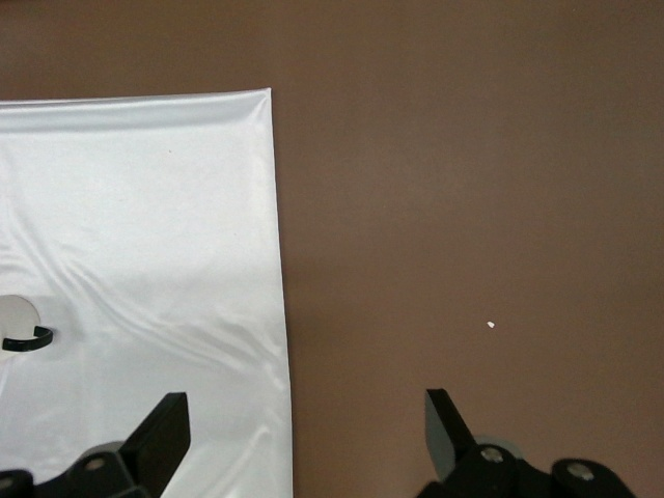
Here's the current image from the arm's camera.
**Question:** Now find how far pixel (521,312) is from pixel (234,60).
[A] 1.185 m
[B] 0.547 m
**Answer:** B

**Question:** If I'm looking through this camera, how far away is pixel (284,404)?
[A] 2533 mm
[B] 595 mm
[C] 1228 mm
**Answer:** B

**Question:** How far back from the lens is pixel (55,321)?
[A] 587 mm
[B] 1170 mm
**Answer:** A

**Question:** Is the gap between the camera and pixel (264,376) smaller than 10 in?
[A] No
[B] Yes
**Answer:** A

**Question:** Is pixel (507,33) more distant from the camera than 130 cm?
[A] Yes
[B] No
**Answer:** B

